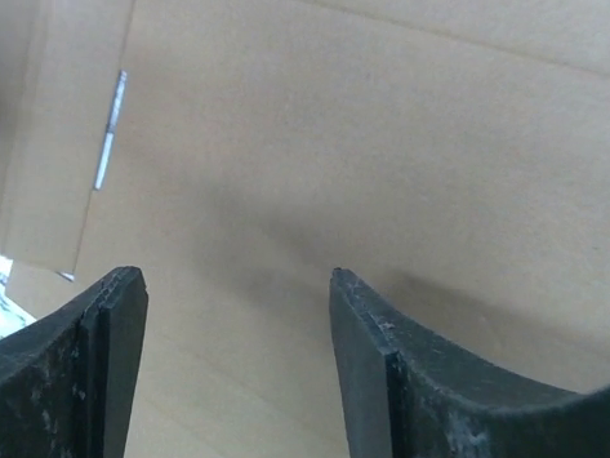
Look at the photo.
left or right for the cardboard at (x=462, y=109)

I'd say right.

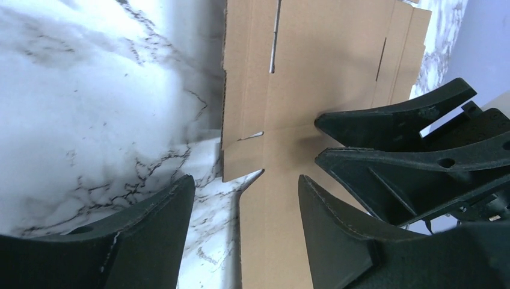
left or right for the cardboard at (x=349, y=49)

I'd say right.

